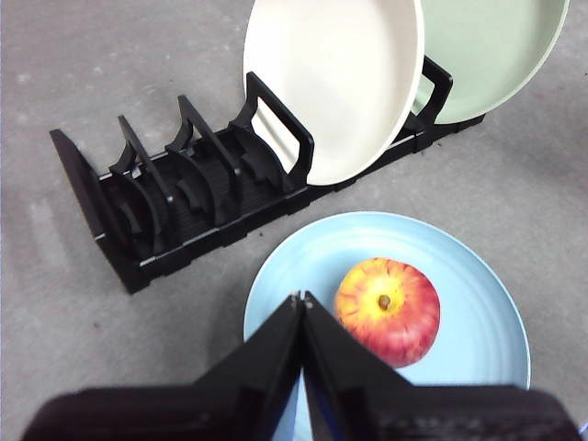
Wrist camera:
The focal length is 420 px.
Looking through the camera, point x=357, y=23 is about 34 cm away.
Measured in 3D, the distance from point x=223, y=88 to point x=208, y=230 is 22 cm.
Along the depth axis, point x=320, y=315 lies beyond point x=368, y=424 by 6 cm.
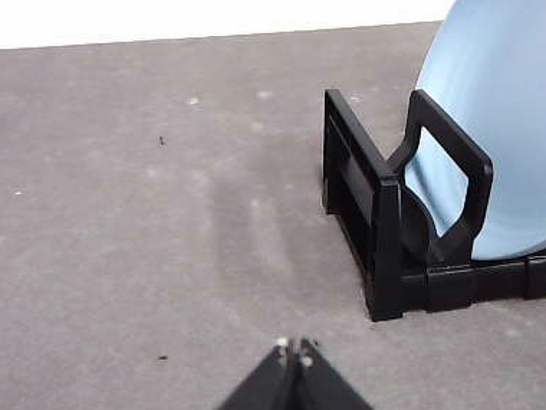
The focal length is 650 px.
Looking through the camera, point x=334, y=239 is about 39 cm away.
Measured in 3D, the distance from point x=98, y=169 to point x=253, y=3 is 38 cm.
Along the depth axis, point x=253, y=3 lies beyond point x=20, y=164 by 29 cm.
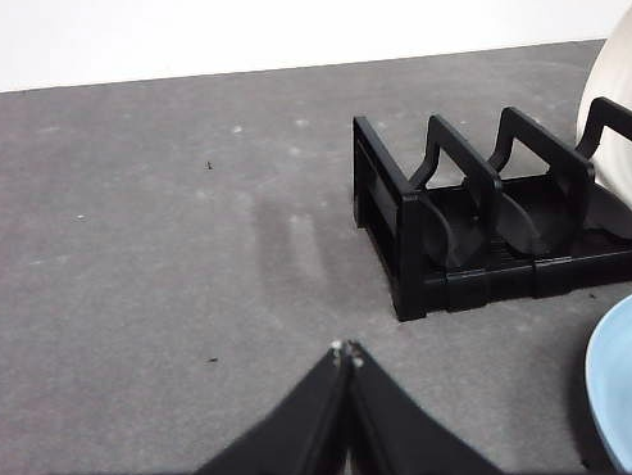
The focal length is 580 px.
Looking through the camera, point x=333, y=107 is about 63 cm away.
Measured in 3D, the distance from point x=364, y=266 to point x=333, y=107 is 31 cm.
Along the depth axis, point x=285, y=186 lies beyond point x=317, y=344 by 16 cm.
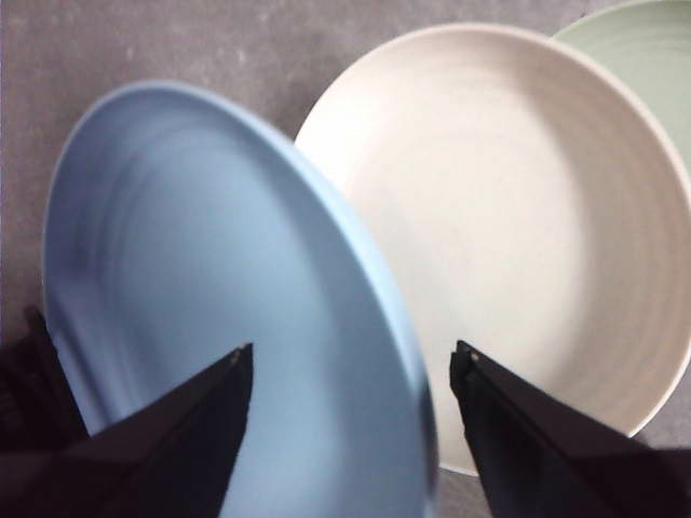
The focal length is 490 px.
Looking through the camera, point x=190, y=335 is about 21 cm away.
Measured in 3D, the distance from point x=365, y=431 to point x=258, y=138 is 10 cm.
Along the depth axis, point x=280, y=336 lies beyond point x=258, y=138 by 2 cm.
